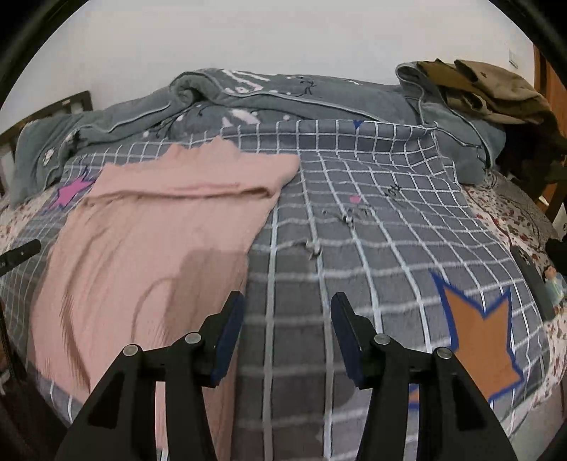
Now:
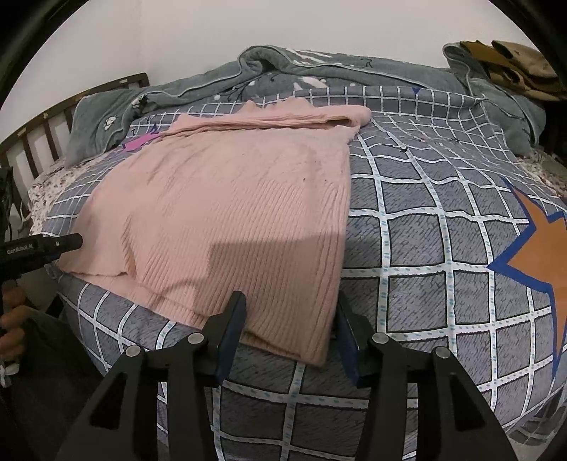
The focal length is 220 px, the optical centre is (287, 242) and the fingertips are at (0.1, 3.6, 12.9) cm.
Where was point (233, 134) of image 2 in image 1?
[146, 208]
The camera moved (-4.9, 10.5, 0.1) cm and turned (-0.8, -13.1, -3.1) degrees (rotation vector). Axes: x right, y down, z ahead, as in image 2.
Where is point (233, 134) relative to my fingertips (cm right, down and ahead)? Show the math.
In image 1: (146, 208)
Lens distortion: too large to triangulate
Estimated depth ≈ 28.1 cm
Right of the camera ≈ -7.8 cm
Down from the camera ≈ -15.4 cm
From the fingertips = (right, down, depth) - fingertips = (-7.8, -15.4, 28.1) - (0.1, 3.6, 12.9) = (-7.9, -19.0, 15.2) cm
Between the fingers? no
